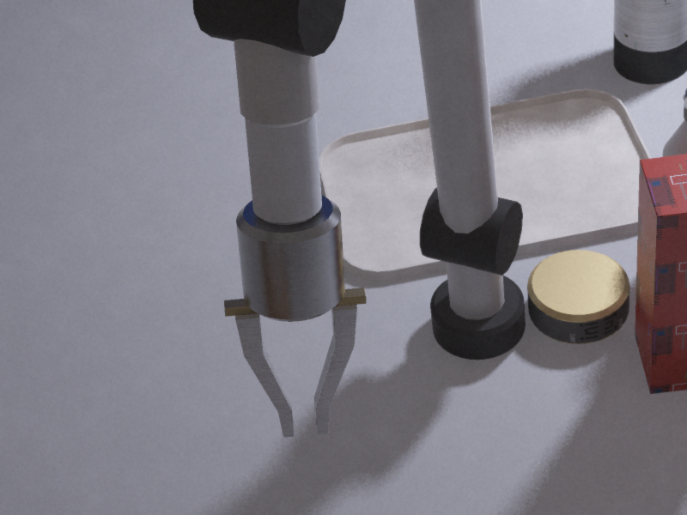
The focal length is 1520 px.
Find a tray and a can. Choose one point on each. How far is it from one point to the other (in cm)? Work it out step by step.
Tray: pixel (537, 167), depth ≈ 143.3 cm
Can: pixel (578, 296), depth ≈ 126.2 cm
Offset across the image ≈ 11.8 cm
Depth offset = 143.3 - 126.2 = 17.1 cm
Distance = sqrt(offset across the image^2 + depth offset^2) = sqrt(11.8^2 + 17.1^2) = 20.8 cm
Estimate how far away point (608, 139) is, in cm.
145.0
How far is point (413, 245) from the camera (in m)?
1.376
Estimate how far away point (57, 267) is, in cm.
141.3
